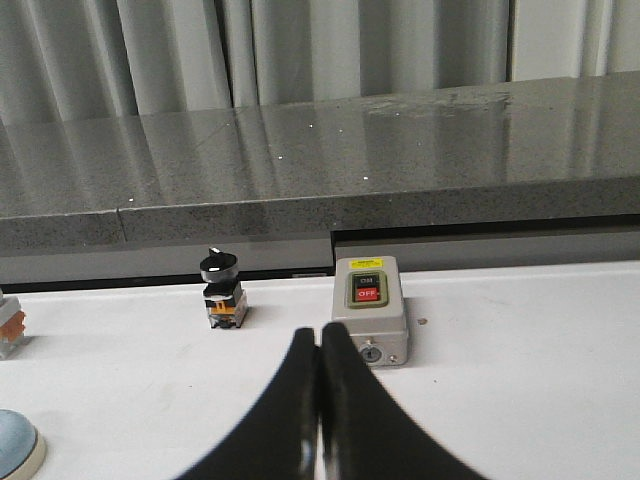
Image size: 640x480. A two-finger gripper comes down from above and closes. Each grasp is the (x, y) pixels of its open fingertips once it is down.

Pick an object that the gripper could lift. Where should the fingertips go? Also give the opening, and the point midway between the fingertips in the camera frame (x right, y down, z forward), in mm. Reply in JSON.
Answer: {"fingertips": [[192, 287], [252, 273]], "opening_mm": 56, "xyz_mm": [-87, 48, 458]}

